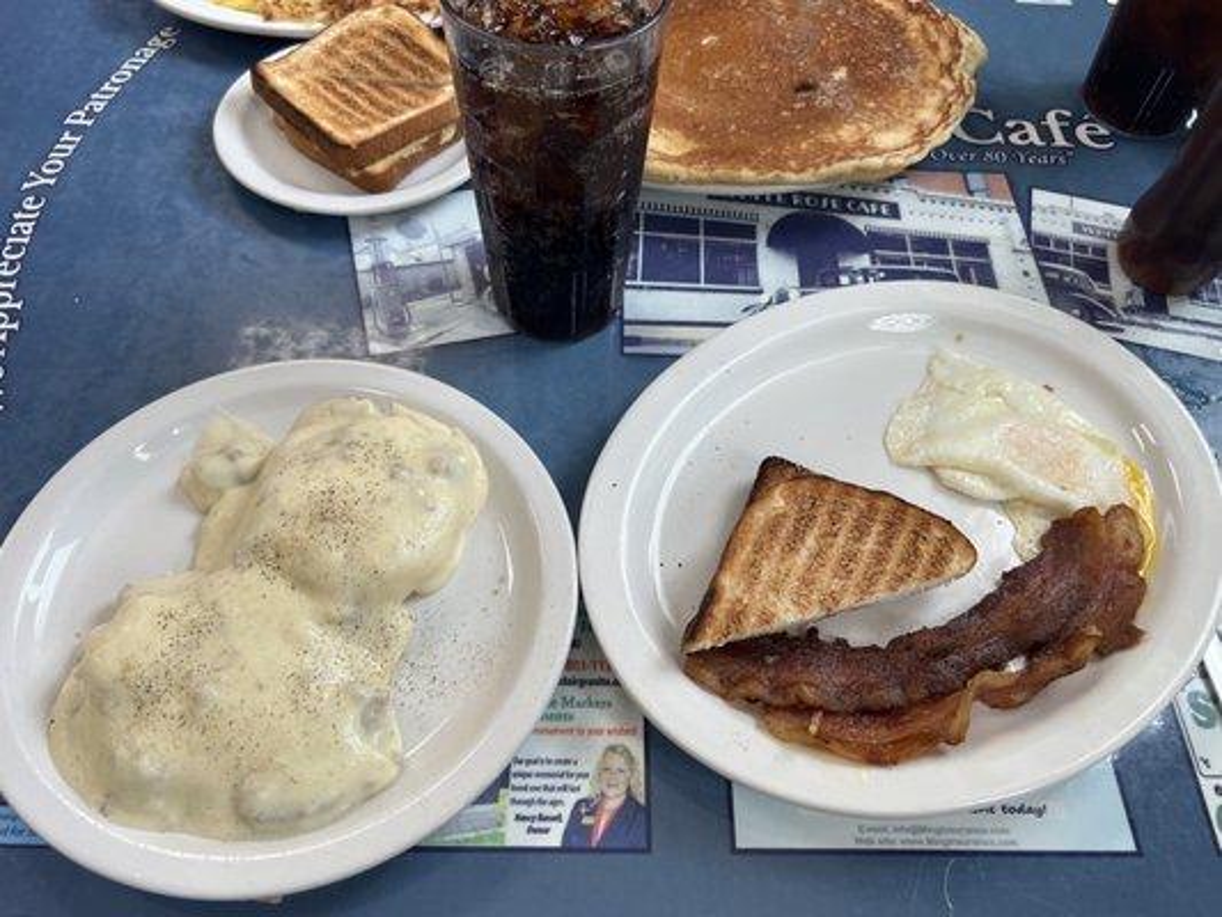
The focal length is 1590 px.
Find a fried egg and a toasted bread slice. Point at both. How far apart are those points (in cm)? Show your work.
Fried egg: pixel (1014, 450), depth ≈ 63.9 cm
Toasted bread slice: pixel (819, 555), depth ≈ 60.3 cm
Gap in the image plane ≈ 9.2 cm
Depth gap = 63.9 − 60.3 = 3.6 cm
Total distance = √(gap in the image plane² + depth gap²) = √(9.2² + 3.6²) = 9.9 cm
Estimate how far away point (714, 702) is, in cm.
57.2
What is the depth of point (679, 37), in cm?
77.7
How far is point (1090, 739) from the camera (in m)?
0.559
